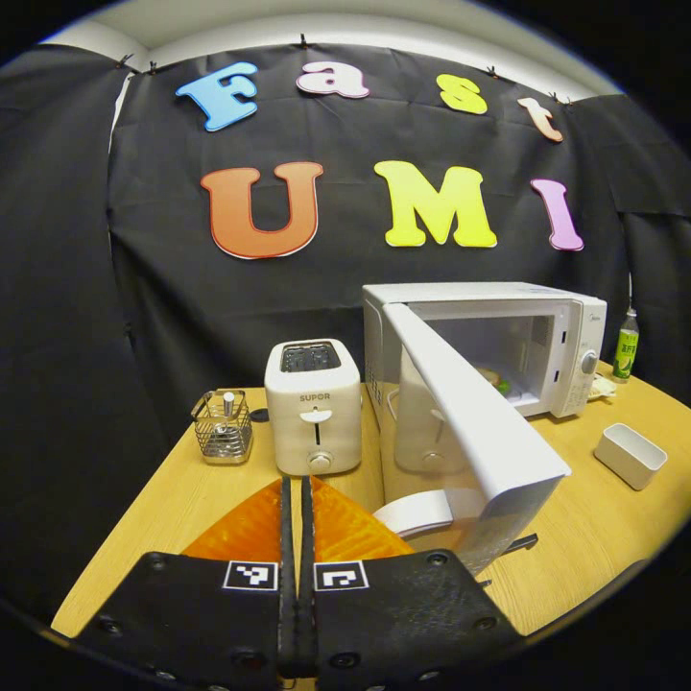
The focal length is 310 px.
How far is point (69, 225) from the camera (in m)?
0.482
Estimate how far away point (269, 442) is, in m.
0.466
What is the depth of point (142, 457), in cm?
68.7
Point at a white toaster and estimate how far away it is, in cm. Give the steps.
Pixel: (313, 408)
Opposite edges: (268, 413), (362, 401)
Apparent span = sqrt((362 - 268)**2 + (413 - 401)**2) = 95 px
Physical span ~ 11.3 cm
Distance = focal length * physical span / apparent span = 310 * 11.3 / 95 = 36.9 cm
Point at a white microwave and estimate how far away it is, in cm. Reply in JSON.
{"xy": [561, 331], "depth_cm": 37.0}
